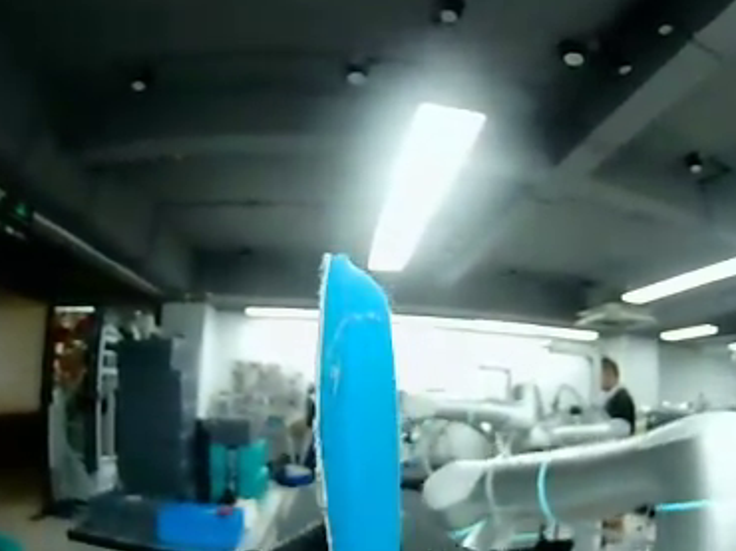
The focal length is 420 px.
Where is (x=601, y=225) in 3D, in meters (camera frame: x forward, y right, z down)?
(3.382, 2.080, -0.543)

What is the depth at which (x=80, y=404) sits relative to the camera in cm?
352.1

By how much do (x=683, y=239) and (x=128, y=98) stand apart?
459.6 cm

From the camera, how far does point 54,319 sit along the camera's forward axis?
3.709 meters

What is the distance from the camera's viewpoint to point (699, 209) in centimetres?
261.4

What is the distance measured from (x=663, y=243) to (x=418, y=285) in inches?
109.39

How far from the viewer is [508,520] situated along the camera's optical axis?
1.626 ft

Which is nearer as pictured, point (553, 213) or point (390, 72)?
point (390, 72)

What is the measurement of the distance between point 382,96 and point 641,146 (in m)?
1.799

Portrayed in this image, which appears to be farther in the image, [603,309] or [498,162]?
[603,309]

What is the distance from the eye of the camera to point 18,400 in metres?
3.072

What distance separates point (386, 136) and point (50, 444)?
4340 millimetres

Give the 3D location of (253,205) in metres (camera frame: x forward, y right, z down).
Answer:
(3.811, -1.052, -0.678)

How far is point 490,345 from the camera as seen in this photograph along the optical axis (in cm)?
485.8

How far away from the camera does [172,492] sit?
1.529 m

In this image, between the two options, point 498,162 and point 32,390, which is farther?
point 32,390

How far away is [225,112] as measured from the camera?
2569 millimetres

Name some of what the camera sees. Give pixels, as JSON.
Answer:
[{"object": "insole", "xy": [361, 536]}]
